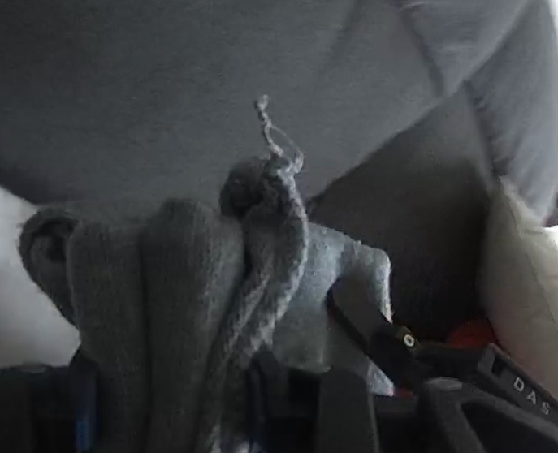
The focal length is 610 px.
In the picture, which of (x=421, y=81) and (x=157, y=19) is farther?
(x=421, y=81)

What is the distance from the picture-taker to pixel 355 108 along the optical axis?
0.403 m

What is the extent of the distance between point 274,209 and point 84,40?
0.525 ft

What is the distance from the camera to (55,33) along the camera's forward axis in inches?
9.34

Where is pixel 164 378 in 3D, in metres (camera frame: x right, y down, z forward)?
(-0.022, 0.030, 0.116)

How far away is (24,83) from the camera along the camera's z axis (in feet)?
0.801

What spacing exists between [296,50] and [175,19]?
0.277ft

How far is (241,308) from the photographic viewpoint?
0.409ft

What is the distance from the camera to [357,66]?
0.374 metres

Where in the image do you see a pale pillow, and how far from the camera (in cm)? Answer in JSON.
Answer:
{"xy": [545, 304], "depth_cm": 59.7}

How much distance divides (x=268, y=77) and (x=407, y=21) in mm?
116

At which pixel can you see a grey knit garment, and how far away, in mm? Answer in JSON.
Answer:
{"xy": [179, 279], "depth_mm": 122}

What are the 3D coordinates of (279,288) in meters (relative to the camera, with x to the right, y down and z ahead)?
(0.000, 0.013, 0.129)

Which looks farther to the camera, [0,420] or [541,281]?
[541,281]

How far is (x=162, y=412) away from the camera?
4.47 inches

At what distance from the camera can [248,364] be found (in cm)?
12.0

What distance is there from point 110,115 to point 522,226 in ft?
1.580

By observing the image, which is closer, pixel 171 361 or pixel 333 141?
pixel 171 361

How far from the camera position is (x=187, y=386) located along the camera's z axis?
4.54 inches
